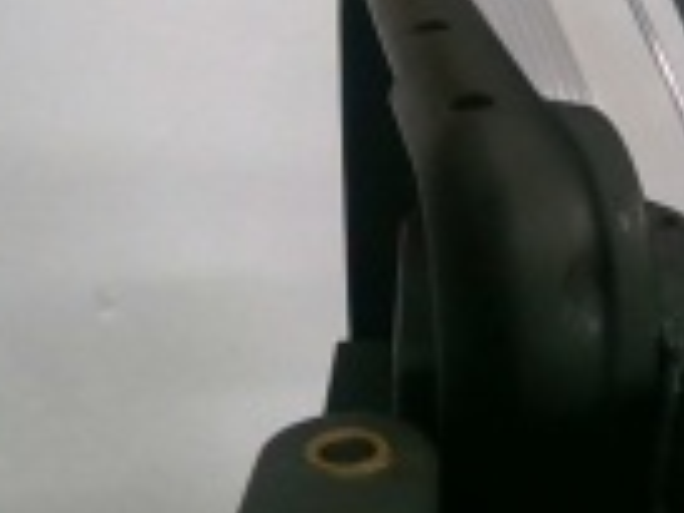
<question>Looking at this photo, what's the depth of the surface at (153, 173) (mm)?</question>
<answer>Approx. 271 millimetres.</answer>
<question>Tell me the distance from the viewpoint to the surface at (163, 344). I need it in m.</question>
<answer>Approx. 0.252 metres.</answer>
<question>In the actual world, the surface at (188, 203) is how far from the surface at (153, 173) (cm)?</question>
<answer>Approx. 1.1 centimetres.</answer>
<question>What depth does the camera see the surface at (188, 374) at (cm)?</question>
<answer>Approx. 25.4 centimetres.</answer>
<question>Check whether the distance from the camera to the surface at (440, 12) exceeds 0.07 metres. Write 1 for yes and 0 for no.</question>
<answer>1</answer>
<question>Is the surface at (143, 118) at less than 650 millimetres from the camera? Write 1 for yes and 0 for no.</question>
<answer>1</answer>
